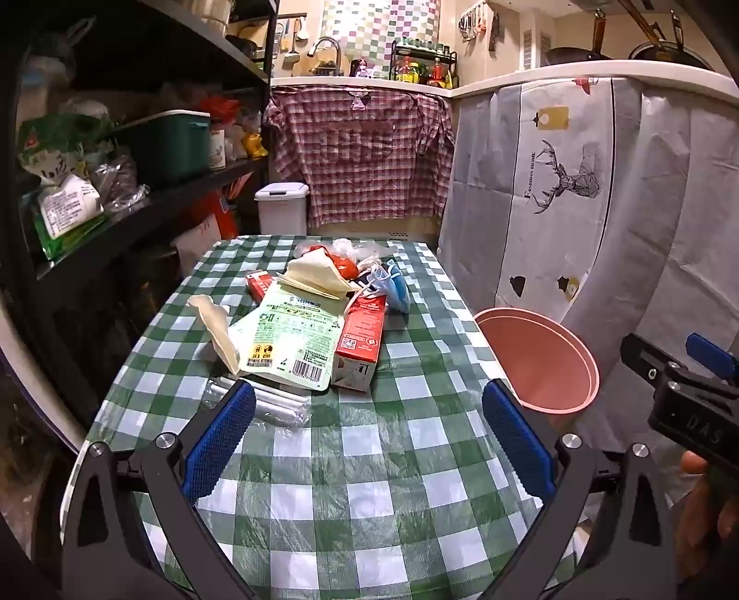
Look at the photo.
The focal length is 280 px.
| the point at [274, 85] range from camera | 90.8 cm |
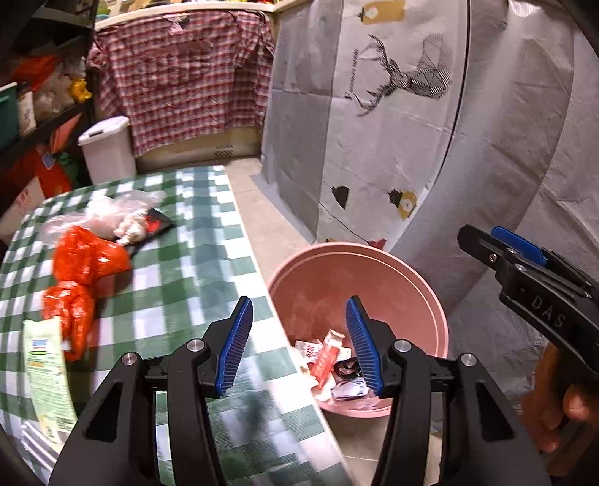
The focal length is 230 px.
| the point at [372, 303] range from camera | 39.2 cm |
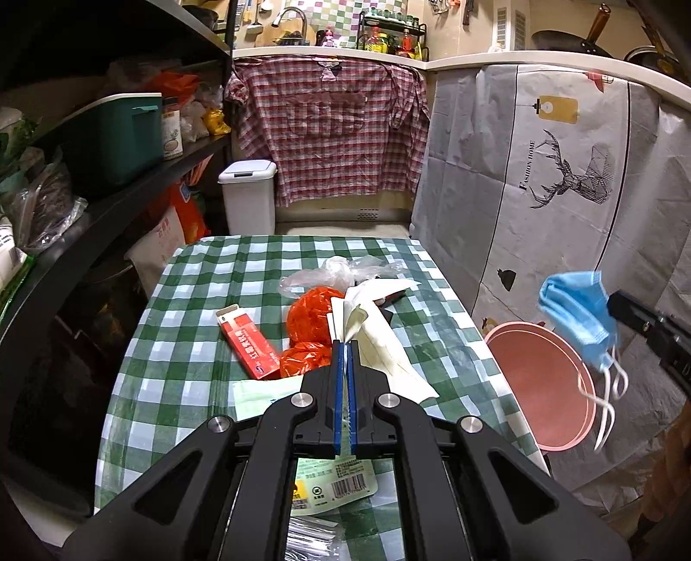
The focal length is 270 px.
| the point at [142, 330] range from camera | 28.0 cm |
